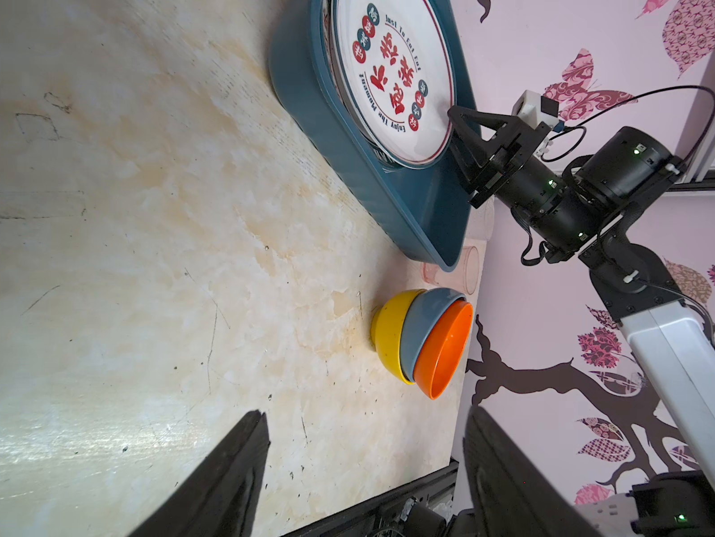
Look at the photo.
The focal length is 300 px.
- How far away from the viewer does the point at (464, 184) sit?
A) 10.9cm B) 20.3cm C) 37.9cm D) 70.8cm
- C
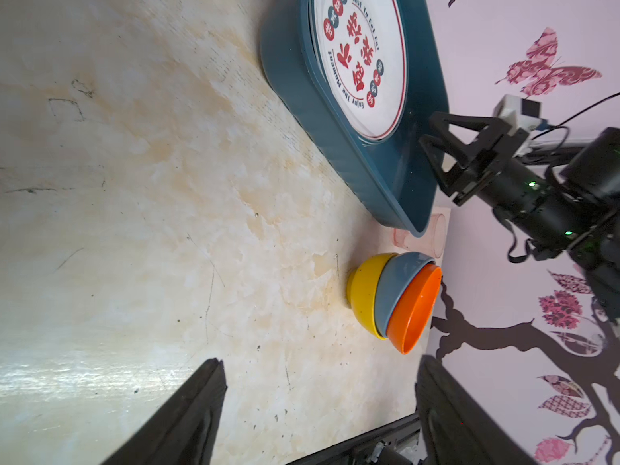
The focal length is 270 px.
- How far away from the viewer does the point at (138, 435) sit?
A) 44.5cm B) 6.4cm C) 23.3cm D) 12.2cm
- B
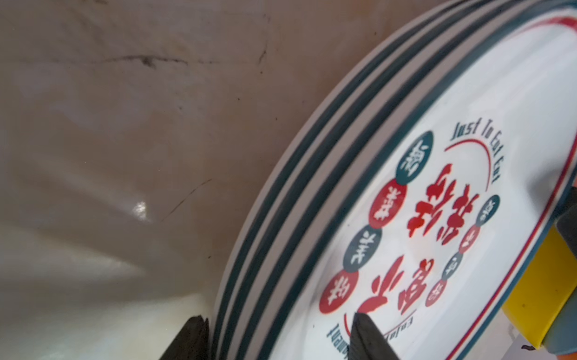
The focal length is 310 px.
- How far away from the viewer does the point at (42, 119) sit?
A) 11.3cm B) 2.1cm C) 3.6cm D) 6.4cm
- D
